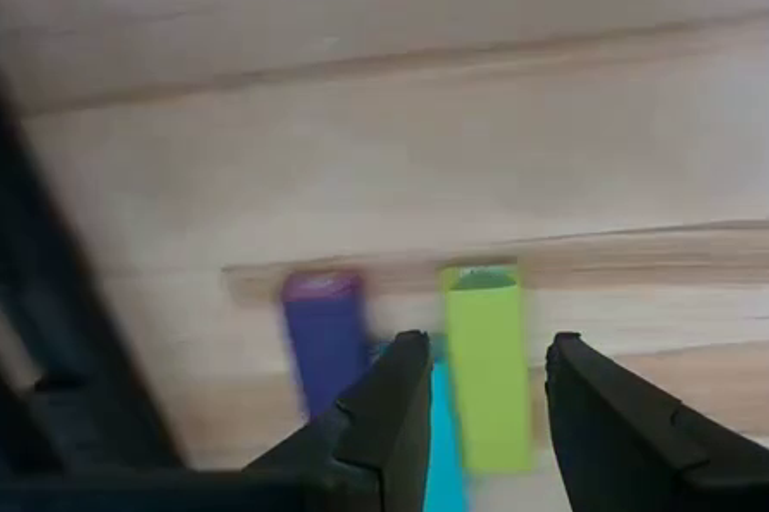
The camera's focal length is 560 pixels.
(1) The yellow-green block located at <481, 288> — how far ahead of the fingertips along the approach axis in m?
Solution: 0.061 m more.
(2) The purple block located at <321, 295> — how far ahead of the fingertips along the approach axis in m?
Solution: 0.059 m more.
(3) Follow the gripper's pointing line: does it get within 0.02 m of the purple block located at <321, 295>? Yes or no?
Solution: no
